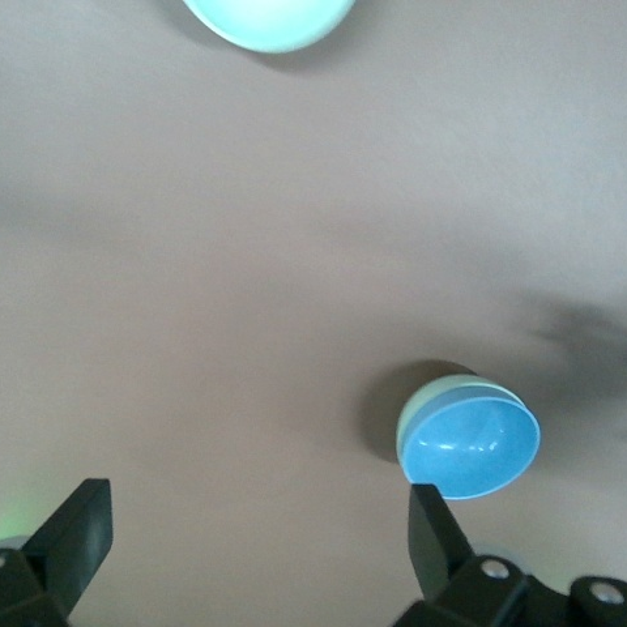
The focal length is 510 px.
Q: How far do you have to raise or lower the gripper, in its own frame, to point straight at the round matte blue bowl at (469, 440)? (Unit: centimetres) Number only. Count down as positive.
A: 9.7
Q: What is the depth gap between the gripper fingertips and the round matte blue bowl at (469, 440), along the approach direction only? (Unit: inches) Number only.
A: 14.1
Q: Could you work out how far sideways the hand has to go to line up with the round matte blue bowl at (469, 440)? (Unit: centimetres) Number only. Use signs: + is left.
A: -19.5
